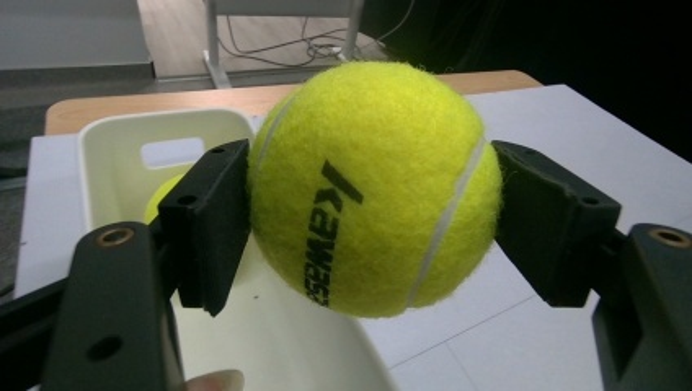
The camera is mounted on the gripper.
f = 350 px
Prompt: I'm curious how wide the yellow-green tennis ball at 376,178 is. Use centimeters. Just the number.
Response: 6.5

